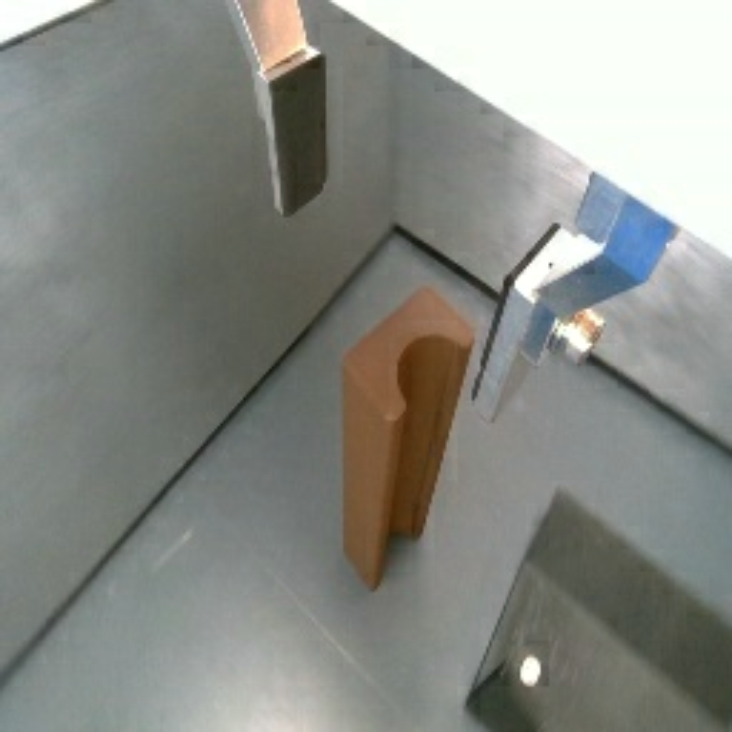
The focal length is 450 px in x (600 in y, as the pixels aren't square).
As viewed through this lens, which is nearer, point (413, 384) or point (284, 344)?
point (413, 384)

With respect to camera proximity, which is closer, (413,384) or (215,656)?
(413,384)

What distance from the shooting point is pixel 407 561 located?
0.939ft

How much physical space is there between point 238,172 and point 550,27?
11.57 inches

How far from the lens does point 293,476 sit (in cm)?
31.2

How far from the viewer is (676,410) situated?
1.089ft

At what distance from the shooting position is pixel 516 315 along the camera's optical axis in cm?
10.8

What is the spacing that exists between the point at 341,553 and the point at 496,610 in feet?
0.324

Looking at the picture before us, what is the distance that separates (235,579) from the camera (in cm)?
27.9

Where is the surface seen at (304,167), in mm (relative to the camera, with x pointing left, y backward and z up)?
(17, -140, 47)

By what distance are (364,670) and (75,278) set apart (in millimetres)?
244

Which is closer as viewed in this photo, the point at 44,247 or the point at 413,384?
the point at 413,384

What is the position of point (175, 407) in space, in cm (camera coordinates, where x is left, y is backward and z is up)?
(12.3, -30.2, -1.9)

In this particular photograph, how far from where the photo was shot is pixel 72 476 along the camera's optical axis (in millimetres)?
266

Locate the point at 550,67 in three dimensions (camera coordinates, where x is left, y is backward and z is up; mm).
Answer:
(-31, -71, 36)

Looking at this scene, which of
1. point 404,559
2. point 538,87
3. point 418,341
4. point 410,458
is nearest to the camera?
point 538,87

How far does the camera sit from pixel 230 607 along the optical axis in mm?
271

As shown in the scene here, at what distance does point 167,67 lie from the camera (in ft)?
0.983

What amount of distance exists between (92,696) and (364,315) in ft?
0.872

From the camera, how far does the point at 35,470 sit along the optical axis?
25.5cm

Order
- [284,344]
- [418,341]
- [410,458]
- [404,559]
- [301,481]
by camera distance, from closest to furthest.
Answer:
[418,341], [410,458], [404,559], [301,481], [284,344]

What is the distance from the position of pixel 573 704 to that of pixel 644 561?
0.072 m

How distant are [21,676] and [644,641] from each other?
0.354 meters
